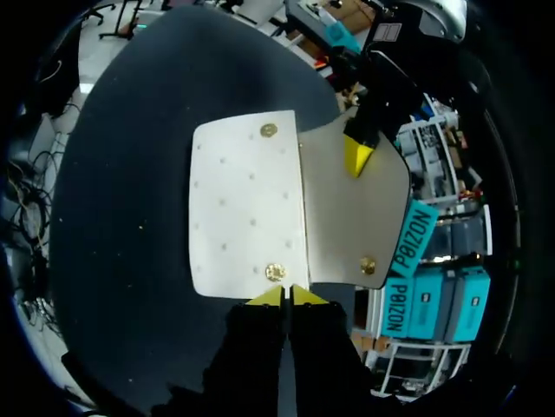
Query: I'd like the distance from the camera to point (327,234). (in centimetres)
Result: 19.7
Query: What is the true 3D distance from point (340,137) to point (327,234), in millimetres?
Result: 107
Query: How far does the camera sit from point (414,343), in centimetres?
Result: 175.5
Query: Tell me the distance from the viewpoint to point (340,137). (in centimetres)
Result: 18.4
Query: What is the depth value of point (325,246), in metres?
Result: 0.198
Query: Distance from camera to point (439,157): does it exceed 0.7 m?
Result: yes
